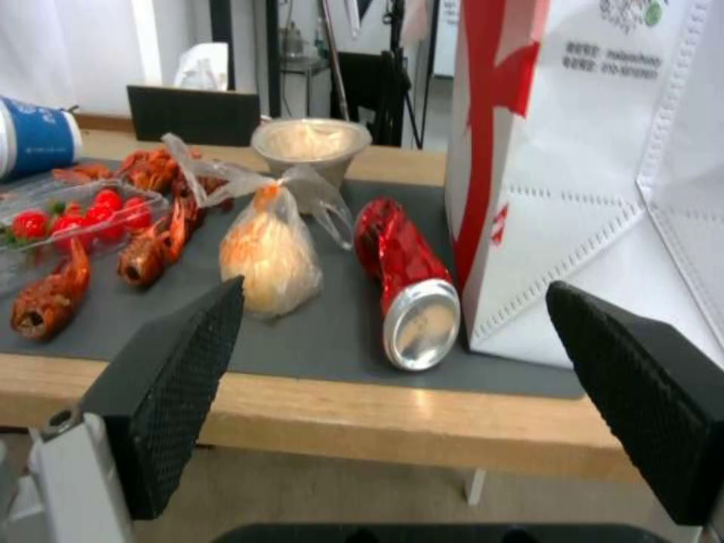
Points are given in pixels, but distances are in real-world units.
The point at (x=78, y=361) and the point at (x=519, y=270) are 0.32 metres apart.
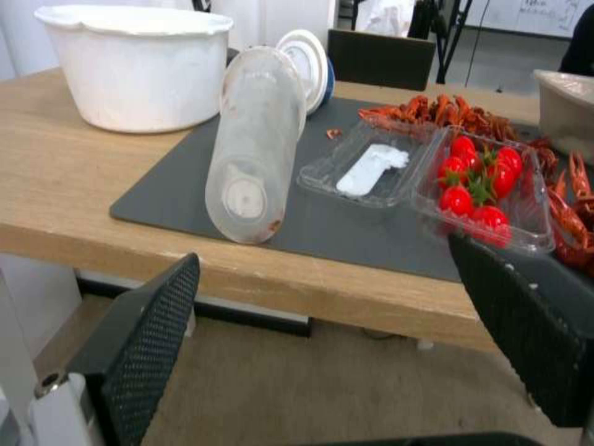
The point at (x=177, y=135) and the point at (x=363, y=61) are 0.46 metres apart.
